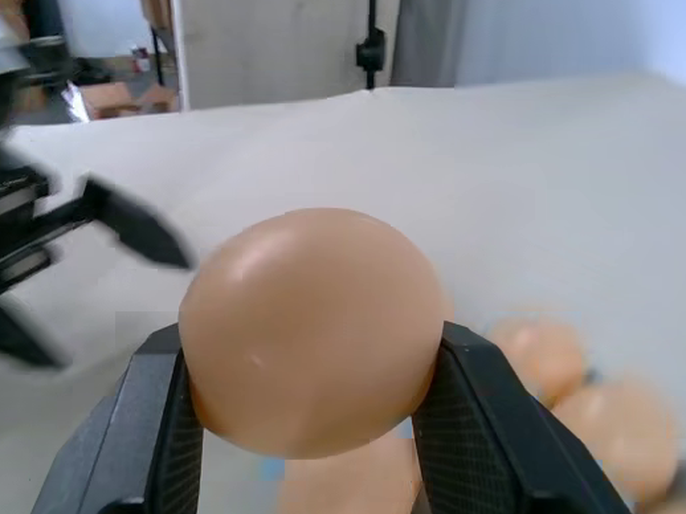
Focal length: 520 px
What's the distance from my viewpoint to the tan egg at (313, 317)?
Approximately 7.3 cm.
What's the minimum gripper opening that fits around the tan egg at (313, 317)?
Approximately 4.0 cm.
